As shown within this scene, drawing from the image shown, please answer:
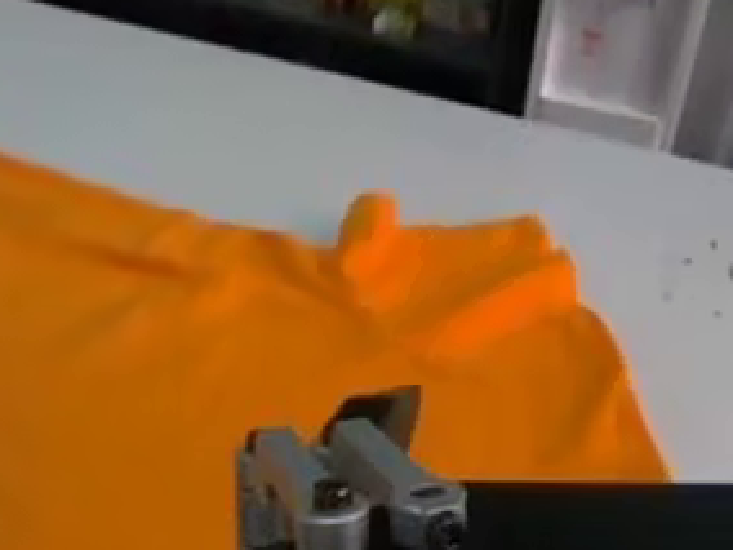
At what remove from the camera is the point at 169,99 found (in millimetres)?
643

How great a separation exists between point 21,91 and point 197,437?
1.202 ft

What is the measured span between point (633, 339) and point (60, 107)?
41.7cm

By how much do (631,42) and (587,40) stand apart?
8.4cm

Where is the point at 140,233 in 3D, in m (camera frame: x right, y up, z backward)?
(-0.119, 0.024, -0.495)

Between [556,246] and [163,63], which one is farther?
[163,63]

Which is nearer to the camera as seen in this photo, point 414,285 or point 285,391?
point 285,391

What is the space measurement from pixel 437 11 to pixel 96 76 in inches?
51.63

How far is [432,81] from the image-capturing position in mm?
1952

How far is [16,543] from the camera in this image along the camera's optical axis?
1.093 ft

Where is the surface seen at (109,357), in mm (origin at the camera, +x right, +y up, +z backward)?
(-111, -36, -414)

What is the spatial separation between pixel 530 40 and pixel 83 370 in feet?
4.990

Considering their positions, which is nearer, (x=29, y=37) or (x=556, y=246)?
(x=556, y=246)

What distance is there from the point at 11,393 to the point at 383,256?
18.4 cm

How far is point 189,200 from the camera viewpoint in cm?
52.9

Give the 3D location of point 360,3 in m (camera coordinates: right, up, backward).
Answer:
(-0.011, 0.622, -1.941)

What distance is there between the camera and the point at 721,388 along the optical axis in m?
0.409

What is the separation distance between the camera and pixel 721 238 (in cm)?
52.6

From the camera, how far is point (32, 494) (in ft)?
1.147

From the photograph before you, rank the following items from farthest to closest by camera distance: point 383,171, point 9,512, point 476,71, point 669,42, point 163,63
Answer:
point 476,71 → point 669,42 → point 163,63 → point 383,171 → point 9,512

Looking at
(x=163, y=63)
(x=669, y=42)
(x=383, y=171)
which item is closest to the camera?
(x=383, y=171)

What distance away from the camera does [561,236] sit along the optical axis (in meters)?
0.518

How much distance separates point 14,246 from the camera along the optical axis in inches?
18.95
